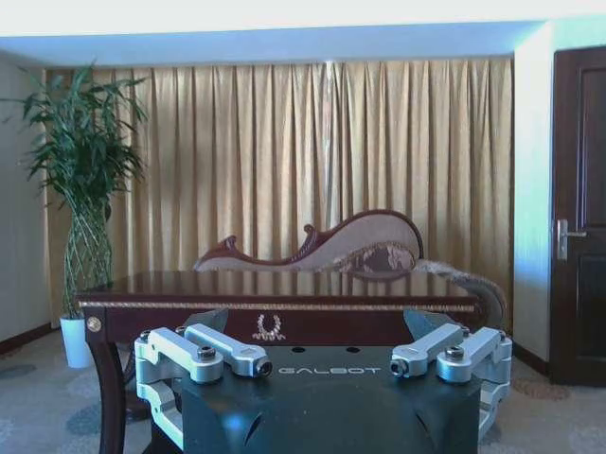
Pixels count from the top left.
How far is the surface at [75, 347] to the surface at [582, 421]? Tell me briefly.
3.06 m or so.

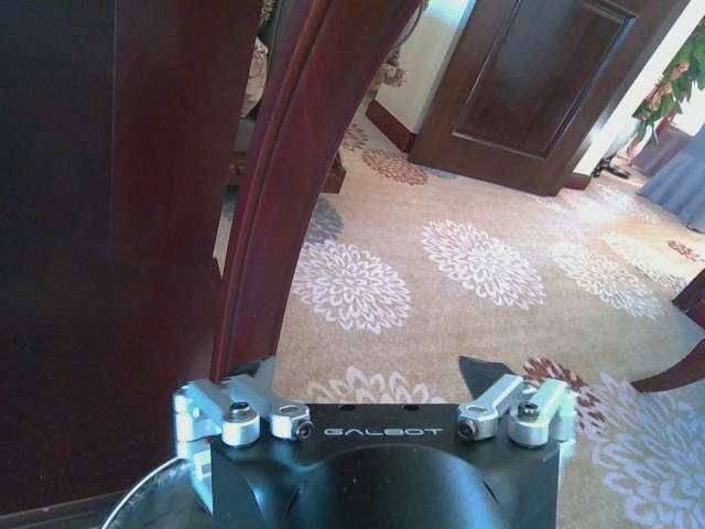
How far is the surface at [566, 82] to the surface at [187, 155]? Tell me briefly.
1.75 m or so.

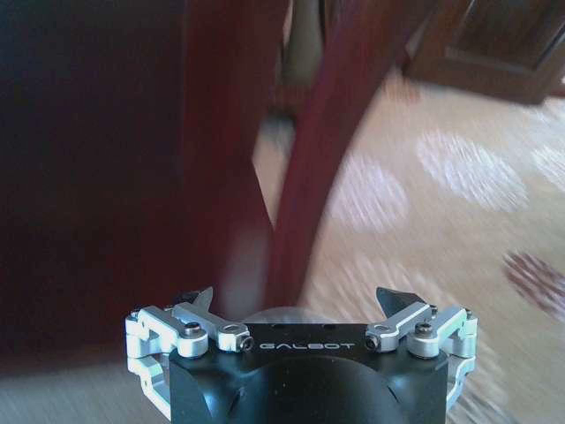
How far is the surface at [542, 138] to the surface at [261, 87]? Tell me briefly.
1.60 m or so.

